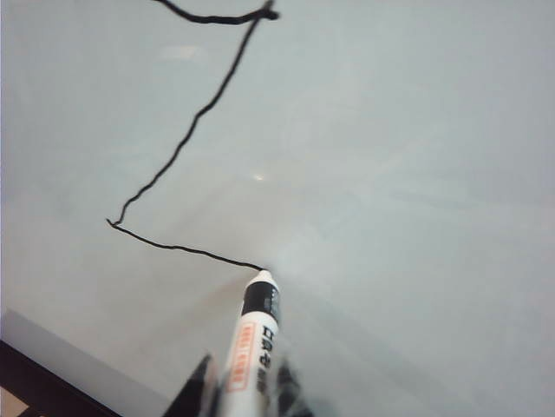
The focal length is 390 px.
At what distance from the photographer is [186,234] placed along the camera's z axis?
0.692 feet

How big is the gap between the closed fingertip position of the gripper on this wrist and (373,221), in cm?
7.7

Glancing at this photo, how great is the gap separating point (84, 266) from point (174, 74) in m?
0.18

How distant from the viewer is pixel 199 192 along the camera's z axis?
192 mm

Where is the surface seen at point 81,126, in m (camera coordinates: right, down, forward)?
(-0.109, -0.044, 0.215)

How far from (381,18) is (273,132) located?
5.6 centimetres

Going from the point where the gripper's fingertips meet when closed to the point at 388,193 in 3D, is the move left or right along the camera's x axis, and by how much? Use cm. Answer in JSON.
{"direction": "right", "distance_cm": 4.8}

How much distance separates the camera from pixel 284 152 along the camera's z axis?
15.8cm

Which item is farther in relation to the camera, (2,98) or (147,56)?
(2,98)

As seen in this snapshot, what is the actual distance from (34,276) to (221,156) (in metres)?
0.26

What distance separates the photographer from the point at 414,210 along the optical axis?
5.55 inches

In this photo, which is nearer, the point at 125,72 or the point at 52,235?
the point at 125,72

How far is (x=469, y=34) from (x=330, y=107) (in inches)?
1.86

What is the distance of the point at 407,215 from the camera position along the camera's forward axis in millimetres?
143

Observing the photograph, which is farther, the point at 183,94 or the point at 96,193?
the point at 96,193

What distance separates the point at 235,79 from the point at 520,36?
9.5 cm

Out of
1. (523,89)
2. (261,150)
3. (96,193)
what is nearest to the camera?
(523,89)

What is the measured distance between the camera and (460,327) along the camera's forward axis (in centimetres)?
15.1

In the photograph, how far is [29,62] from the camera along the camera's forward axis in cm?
21.3

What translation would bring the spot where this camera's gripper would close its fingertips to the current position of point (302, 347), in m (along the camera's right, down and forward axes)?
(0.019, 0.035, 0.108)

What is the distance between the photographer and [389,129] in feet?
0.44

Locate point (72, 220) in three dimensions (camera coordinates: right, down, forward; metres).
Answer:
(-0.140, 0.009, 0.264)

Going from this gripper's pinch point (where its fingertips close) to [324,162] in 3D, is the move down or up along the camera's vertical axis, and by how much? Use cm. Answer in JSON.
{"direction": "up", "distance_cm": 5.4}

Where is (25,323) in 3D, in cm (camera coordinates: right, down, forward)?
(-26.5, 12.0, 40.8)

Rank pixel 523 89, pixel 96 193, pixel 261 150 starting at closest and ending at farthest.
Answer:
pixel 523 89 → pixel 261 150 → pixel 96 193

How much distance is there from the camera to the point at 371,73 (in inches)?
5.03

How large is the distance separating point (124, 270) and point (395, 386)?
179mm
